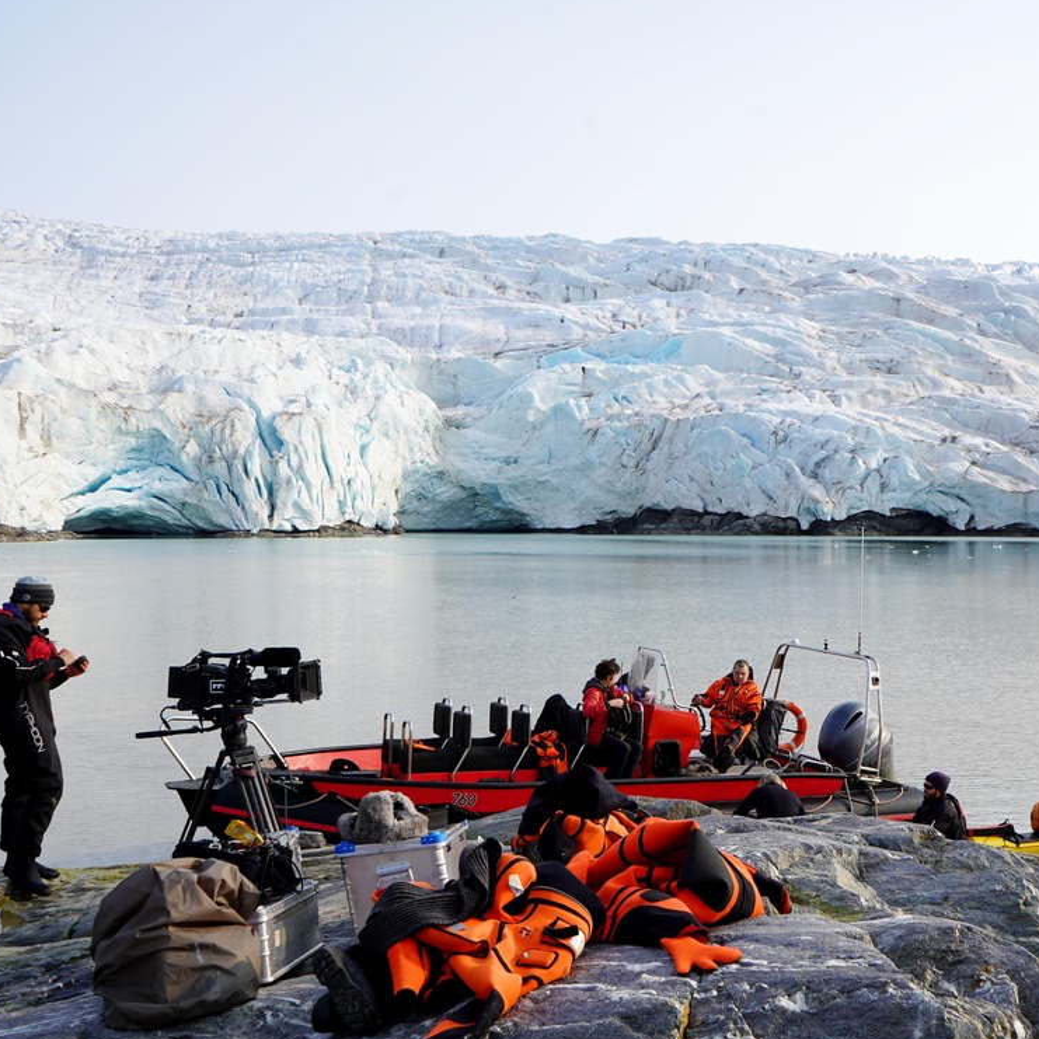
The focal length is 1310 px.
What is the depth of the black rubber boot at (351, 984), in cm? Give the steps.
Endpoints: (333, 946), (364, 1034)
Real span ~ 23.3 cm
Span in pixels = sqrt((364 - 333)**2 + (1034 - 946)**2) = 93 px
Depth = focal length * real span / span in pixels = 1310 * 23.3 / 93 = 328.2 cm
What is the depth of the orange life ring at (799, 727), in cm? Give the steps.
Endpoints: (794, 701), (788, 752)
Real span ~ 36.0 cm
Span in pixels = sqrt((794 - 788)**2 + (752 - 701)**2) = 51 px
Depth = focal length * real span / span in pixels = 1310 * 36.0 / 51 = 924.7 cm
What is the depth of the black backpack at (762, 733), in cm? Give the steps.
Endpoints: (781, 701), (753, 760)
Real span ~ 44.3 cm
Span in pixels = sqrt((781 - 753)**2 + (760 - 701)**2) = 65 px
Depth = focal length * real span / span in pixels = 1310 * 44.3 / 65 = 892.8 cm
